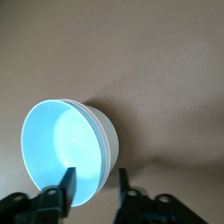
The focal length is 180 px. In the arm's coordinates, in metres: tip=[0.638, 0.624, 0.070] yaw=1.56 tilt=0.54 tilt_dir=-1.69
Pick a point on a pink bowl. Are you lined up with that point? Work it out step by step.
Pink bowl: at (107, 149)
Where the gripper would land: (131, 155)
Error right in the image ~ -0.008 m
Error up in the image ~ 0.019 m
Image right, in the arm's axes = (cos(yaw), sin(yaw)) = (cos(1.56), sin(1.56)) = (0.011, 1.000)
Image up, in the arm's axes = (-sin(yaw), cos(yaw)) = (-1.000, 0.011)
Move = error right * image right + error up * image up = -0.008 * (0.011, 1.000) + 0.019 * (-1.000, 0.011) = (-0.019, -0.008) m
New position = tip + move = (0.638, 0.624) + (-0.019, -0.008) = (0.619, 0.616) m
Distance to move = sqrt((-0.019)**2 + (-0.008)**2) = 0.021 m
Lined up (within 0.02 m)? 0.021 >= 0.02, so no
